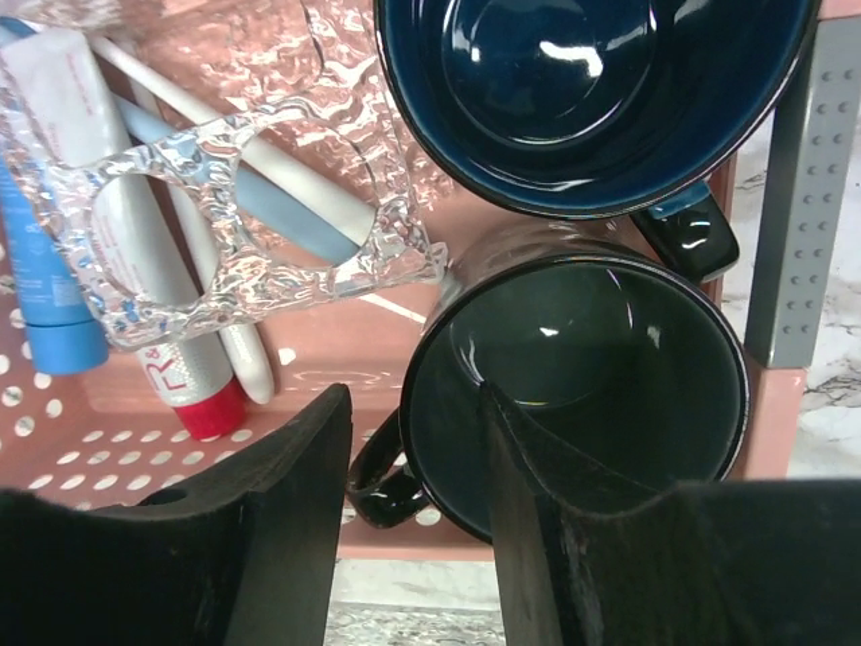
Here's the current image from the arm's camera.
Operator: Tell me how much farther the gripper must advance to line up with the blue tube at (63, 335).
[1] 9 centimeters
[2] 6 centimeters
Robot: 2
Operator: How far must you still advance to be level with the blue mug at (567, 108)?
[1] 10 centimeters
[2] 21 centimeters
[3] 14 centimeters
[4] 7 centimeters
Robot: 1
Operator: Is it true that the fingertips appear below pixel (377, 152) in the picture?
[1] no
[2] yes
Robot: 2
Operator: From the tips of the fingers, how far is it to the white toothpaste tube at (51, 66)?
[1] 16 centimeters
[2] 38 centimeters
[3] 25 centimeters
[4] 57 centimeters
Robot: 1
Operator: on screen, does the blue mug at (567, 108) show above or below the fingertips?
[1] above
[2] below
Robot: 1
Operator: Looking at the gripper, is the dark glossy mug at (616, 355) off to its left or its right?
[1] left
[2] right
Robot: 2
